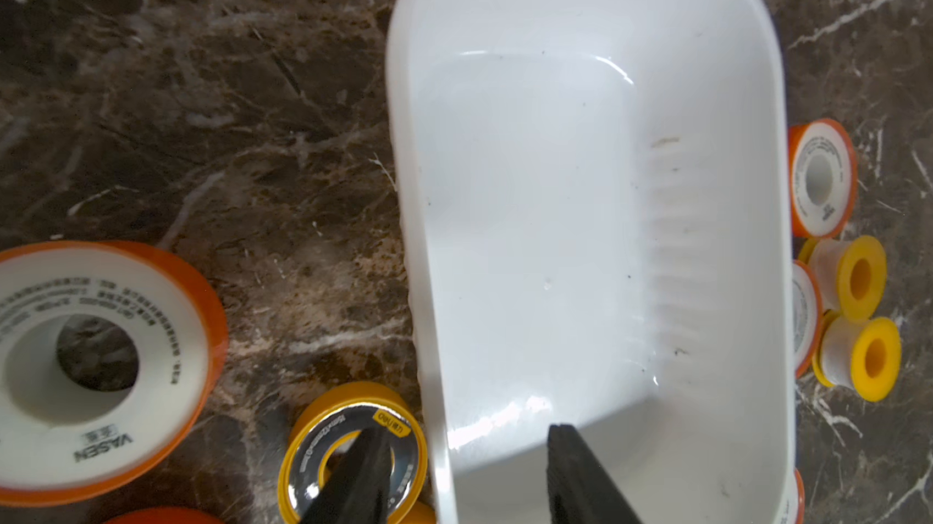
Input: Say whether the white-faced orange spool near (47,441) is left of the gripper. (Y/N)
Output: Y
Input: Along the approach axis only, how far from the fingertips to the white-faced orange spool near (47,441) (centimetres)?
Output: ~0.8 centimetres
